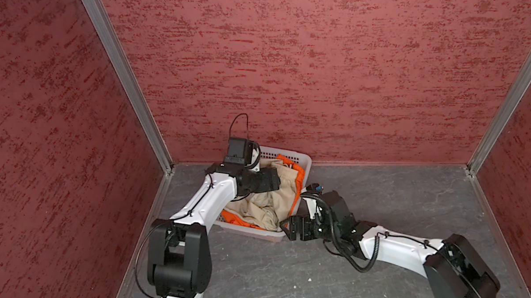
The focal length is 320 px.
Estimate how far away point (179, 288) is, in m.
0.55
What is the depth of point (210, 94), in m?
1.04
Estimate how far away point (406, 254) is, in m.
0.59
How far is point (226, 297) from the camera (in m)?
0.90
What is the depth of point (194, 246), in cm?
53.4
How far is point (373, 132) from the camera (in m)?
1.16
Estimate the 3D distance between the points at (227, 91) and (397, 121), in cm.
58.4
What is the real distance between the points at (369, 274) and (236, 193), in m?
0.48
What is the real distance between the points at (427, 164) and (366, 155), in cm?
25.2
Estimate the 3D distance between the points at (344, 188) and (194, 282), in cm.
73.6
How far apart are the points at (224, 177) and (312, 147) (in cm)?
57.3
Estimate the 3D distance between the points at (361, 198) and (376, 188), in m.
0.08
